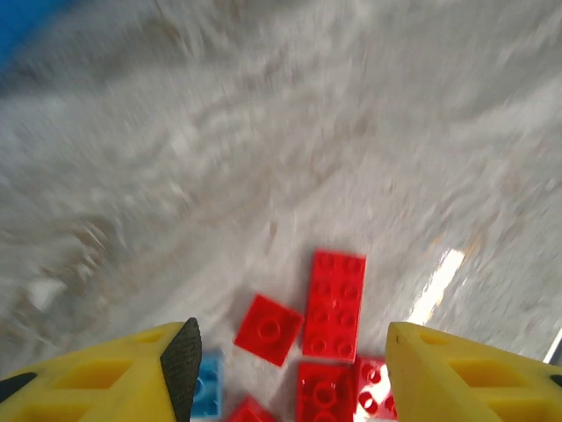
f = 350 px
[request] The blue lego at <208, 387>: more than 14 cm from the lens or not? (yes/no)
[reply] yes
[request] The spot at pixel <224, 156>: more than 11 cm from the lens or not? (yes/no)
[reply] yes
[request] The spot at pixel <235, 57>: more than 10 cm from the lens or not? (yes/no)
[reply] yes
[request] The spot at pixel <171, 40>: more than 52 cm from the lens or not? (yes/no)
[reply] no
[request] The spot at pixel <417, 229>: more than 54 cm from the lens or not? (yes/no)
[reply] no
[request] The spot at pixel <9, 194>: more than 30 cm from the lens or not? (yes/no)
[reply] no
